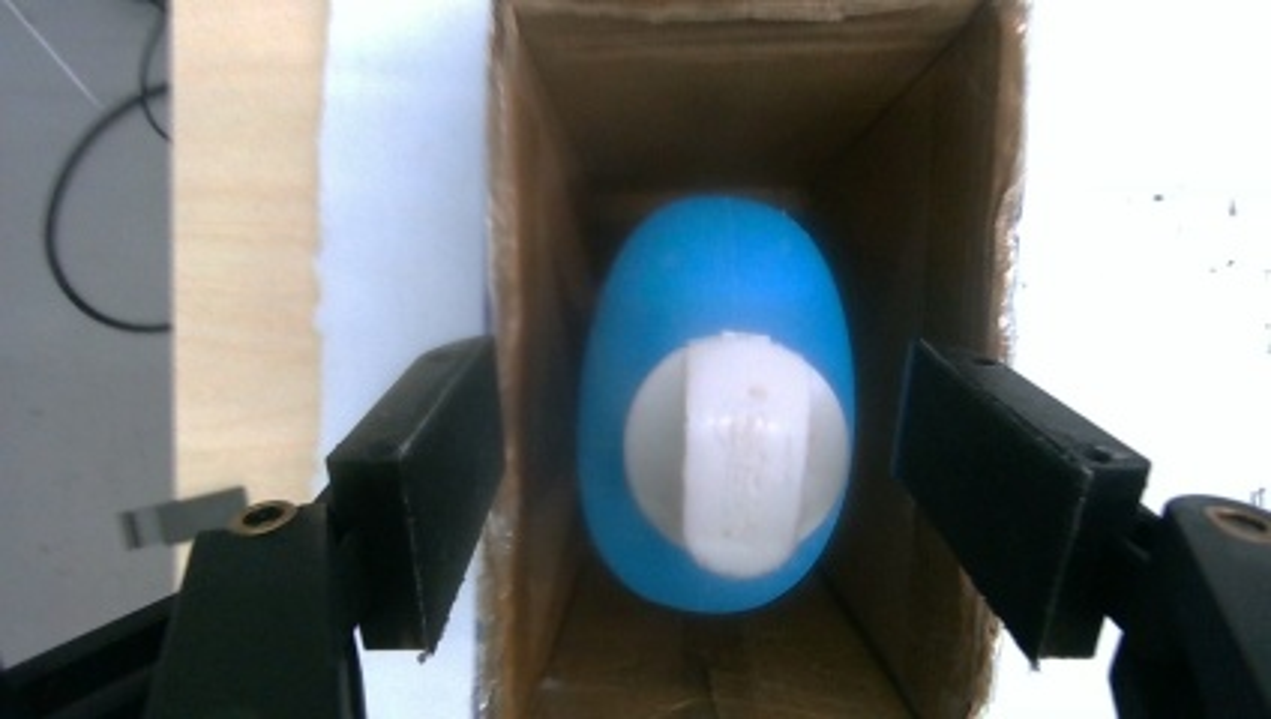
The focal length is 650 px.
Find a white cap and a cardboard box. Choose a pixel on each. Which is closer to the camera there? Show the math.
White cap: at (735, 441), depth ≈ 8.7 cm
Cardboard box: at (828, 106), depth ≈ 17.2 cm
Depths: 8.7 < 17.2
Closer to the camera: white cap
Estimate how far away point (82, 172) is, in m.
0.999
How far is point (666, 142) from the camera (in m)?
0.203
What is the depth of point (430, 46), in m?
0.294
